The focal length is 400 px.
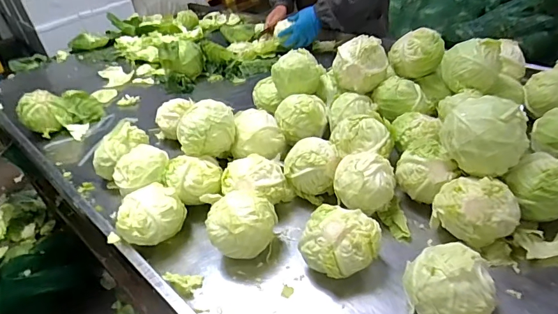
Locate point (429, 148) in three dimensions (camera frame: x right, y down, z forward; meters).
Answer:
(0.272, -0.016, 0.727)

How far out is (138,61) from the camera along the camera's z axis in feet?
4.98

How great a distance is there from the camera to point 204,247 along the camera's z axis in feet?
2.56

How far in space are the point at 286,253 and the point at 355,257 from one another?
0.491 feet

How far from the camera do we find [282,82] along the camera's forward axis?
3.212 ft

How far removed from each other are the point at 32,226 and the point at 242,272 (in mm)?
1626

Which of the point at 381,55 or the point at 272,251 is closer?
the point at 272,251

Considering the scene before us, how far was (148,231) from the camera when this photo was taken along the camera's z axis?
734mm

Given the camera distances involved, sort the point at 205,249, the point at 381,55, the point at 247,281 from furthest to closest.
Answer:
1. the point at 381,55
2. the point at 205,249
3. the point at 247,281

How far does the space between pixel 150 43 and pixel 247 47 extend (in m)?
0.38

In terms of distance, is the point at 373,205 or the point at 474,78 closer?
the point at 373,205

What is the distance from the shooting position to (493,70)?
2.723 feet

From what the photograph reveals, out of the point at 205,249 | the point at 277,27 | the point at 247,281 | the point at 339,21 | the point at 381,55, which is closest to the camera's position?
the point at 247,281

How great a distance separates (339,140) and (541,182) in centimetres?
35.9

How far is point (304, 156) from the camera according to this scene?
2.565 feet

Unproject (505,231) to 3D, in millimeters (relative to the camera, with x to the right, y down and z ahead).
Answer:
(368, 122, 652)

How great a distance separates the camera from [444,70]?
907 millimetres

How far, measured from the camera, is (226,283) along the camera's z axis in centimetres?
70.1

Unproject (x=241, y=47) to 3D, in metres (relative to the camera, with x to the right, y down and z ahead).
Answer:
(-0.138, -0.405, 1.489)

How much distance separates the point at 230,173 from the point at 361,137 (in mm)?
273

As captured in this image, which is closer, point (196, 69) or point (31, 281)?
point (196, 69)

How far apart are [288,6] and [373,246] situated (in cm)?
107.3

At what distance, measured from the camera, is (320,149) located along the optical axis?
78.6 centimetres
